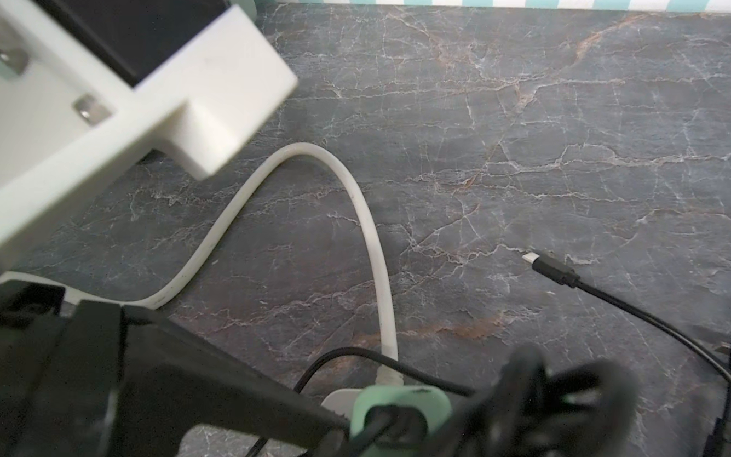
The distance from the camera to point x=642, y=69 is 257mm.
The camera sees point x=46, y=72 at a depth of 81mm.
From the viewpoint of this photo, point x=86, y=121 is 82mm away.
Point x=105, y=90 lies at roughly 76mm from the camera.
